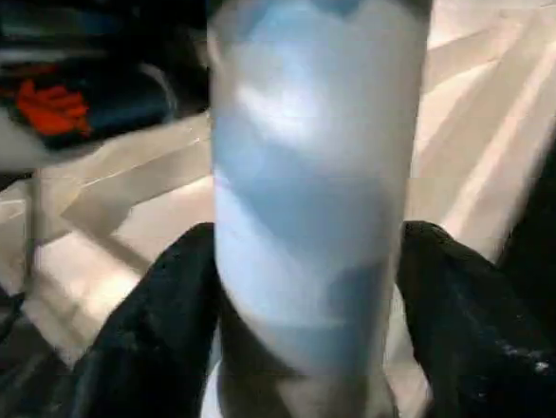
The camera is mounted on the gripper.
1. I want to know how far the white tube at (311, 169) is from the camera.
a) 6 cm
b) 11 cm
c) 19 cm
a) 6 cm
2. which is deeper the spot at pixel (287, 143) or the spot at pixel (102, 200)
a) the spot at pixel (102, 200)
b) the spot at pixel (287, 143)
a) the spot at pixel (102, 200)
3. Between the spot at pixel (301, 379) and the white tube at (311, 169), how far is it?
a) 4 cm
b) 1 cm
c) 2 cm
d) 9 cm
a) 4 cm
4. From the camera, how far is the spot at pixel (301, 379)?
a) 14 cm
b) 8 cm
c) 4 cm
b) 8 cm
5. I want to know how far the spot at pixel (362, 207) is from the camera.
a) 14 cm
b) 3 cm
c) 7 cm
c) 7 cm
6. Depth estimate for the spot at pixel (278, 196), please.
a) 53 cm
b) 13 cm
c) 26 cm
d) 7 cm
d) 7 cm
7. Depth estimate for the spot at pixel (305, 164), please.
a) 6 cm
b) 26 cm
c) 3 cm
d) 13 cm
a) 6 cm
